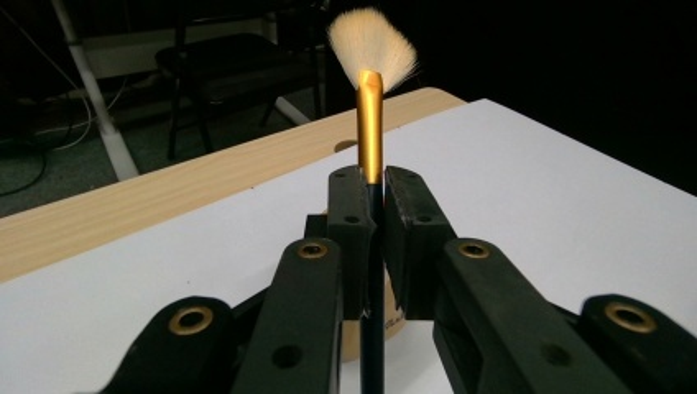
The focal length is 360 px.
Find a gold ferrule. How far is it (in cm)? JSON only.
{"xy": [369, 94], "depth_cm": 9.9}
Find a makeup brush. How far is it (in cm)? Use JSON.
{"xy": [375, 53], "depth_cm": 10.3}
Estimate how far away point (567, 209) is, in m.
0.364
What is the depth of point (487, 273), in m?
0.066
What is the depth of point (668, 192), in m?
0.403
